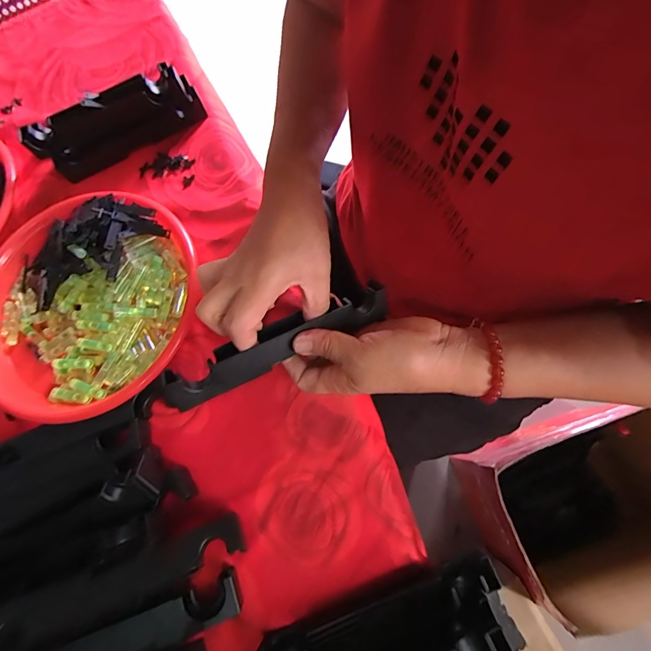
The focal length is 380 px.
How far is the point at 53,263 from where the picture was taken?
1.366ft

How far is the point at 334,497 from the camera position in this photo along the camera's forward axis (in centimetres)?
34.2

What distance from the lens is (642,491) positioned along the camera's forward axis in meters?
0.687

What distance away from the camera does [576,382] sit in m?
0.260

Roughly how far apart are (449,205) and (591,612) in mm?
592

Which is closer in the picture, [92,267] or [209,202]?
[92,267]

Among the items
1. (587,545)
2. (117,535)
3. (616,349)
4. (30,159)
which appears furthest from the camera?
(587,545)

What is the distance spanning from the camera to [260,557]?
0.332 m

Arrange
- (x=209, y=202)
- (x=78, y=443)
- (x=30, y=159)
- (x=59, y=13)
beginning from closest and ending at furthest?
(x=78, y=443)
(x=209, y=202)
(x=30, y=159)
(x=59, y=13)

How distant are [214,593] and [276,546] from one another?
2.50 inches

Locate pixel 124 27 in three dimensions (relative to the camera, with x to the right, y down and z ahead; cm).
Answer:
(-30.7, -45.7, 57.7)

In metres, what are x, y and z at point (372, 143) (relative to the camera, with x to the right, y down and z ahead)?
(0.036, -0.139, 0.290)

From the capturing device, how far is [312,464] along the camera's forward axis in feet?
1.150

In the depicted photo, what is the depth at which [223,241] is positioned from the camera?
435mm

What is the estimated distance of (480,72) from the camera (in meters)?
0.186

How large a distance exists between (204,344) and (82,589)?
0.224 metres

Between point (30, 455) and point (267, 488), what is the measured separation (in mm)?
235

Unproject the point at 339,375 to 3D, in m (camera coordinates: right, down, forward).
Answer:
(0.011, 0.039, 0.297)

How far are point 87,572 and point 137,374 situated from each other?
0.556 feet

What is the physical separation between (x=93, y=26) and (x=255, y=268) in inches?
24.28

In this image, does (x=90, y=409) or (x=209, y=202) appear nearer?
(x=90, y=409)

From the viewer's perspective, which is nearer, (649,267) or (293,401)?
(649,267)

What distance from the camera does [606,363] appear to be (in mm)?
255
